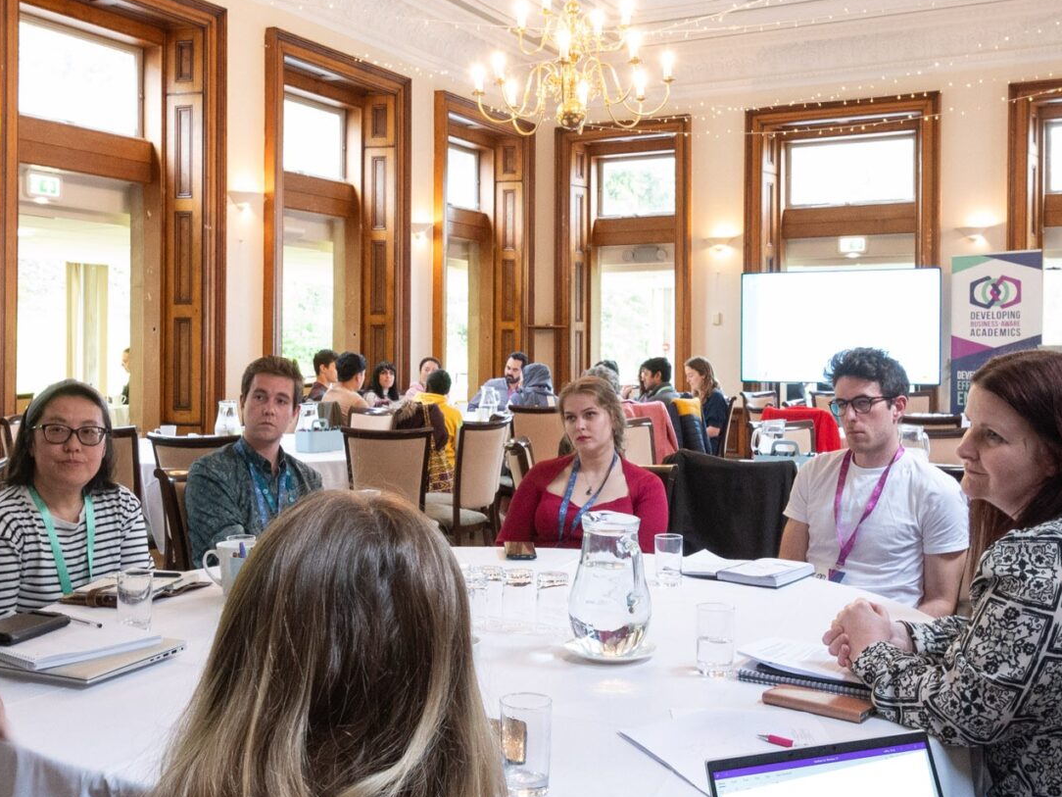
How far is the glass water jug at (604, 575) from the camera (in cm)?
202.9
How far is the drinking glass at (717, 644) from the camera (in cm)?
196.0
